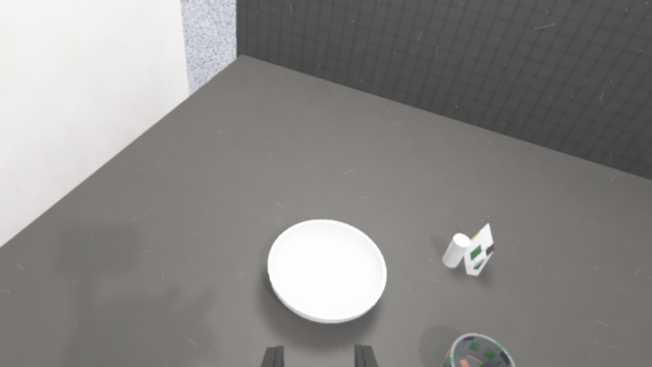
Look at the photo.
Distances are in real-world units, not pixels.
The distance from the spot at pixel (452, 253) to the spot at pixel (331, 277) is 0.146 m.
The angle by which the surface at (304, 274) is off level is 1°.
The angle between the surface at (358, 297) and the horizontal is 25°.
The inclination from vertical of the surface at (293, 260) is 66°.
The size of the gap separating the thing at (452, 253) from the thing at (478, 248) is 0.009 m.
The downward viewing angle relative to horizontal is 43°.
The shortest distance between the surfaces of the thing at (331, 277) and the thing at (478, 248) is 0.116 m.
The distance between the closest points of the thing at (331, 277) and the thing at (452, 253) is 0.090 m.
